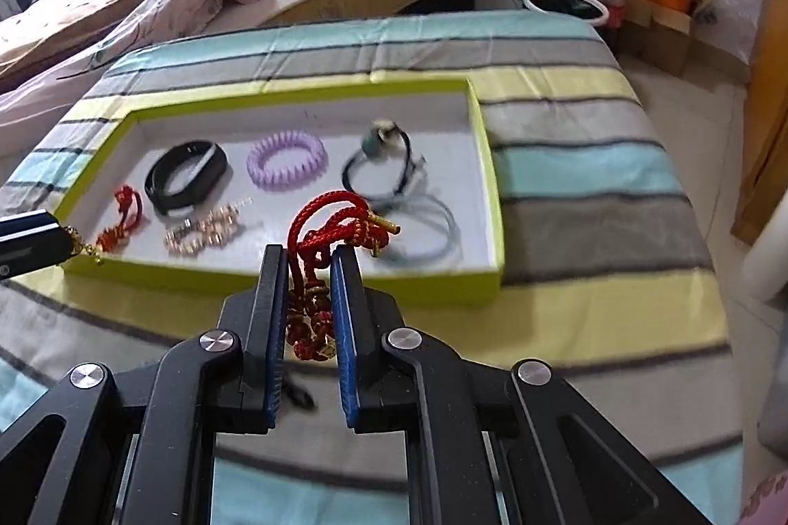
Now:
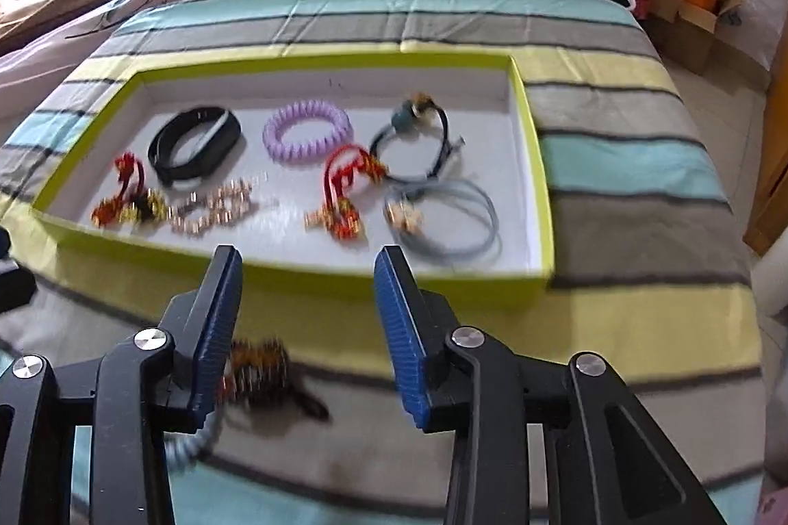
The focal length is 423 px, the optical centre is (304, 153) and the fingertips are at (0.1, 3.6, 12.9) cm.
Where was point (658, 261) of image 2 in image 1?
[616, 253]
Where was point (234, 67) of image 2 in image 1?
[219, 104]
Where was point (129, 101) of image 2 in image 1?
[124, 138]
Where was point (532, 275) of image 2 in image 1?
[484, 272]
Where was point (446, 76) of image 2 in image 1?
[411, 101]
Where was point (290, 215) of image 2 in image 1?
[274, 234]
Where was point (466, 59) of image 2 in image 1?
[429, 85]
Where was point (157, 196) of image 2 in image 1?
[154, 223]
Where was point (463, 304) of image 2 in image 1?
[421, 302]
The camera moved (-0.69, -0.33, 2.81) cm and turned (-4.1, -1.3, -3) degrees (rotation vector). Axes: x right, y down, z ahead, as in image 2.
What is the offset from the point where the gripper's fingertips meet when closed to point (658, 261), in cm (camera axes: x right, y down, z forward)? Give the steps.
Same point in image 1: (616, 253)
Lens distortion: too large to triangulate
Depth ≈ 14.5 cm
Right of the camera ≈ 17.1 cm
Down from the camera ≈ 5.3 cm
Offset = (right, down, depth) - fingertips = (17.1, 5.3, 14.5) - (0.1, 3.6, 12.9) = (17.0, 1.7, 1.6) cm
Between the fingers? no
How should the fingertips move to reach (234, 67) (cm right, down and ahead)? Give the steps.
Same point in image 1: (219, 104)
Lens distortion: small
Without the rotation = (219, 104) rotated by (4.1, 1.3, 3) degrees = (232, 69)
Parallax in x = 232 - 234 = -2 px, too small to triangulate
Depth ≈ 29.4 cm
Right of the camera ≈ -5.0 cm
Down from the camera ≈ -6.1 cm
Offset = (right, down, depth) - fingertips = (-5.0, -6.1, 29.4) - (0.1, 3.6, 12.9) = (-5.1, -9.7, 16.5) cm
Between the fingers? no
